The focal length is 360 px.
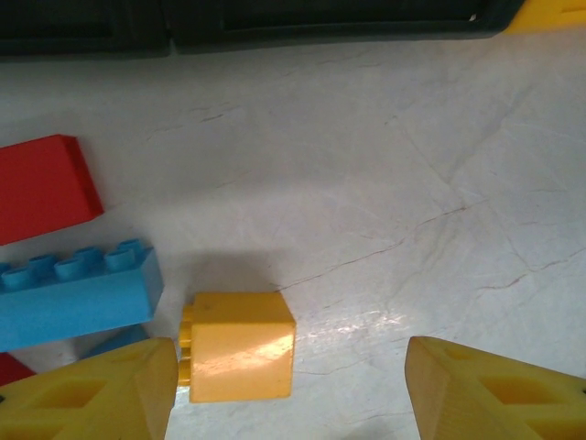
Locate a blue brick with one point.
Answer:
(78, 293)

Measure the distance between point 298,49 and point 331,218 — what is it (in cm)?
7.4

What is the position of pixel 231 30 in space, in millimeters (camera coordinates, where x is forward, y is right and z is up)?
(111, -18, 59)

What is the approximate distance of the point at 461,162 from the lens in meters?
0.173

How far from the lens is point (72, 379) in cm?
7.0

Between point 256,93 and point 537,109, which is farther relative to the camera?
point 537,109

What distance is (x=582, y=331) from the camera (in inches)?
8.14

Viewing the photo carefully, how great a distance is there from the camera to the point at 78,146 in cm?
13.6

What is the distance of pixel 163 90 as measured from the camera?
14.1 centimetres

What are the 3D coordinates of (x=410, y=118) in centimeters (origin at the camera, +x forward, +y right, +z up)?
(16.4, 5.6, 4.7)

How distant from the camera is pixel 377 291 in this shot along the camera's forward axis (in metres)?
0.175

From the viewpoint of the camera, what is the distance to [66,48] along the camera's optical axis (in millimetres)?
106

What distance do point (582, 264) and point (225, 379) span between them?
202 mm

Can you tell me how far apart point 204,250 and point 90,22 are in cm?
9.0

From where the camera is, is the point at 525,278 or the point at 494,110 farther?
the point at 525,278

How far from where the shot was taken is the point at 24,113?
0.132 metres

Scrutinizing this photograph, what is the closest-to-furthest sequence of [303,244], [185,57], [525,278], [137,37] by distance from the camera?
[137,37]
[185,57]
[303,244]
[525,278]

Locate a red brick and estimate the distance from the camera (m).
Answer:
(46, 188), 0.124 m

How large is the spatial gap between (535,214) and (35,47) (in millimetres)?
224
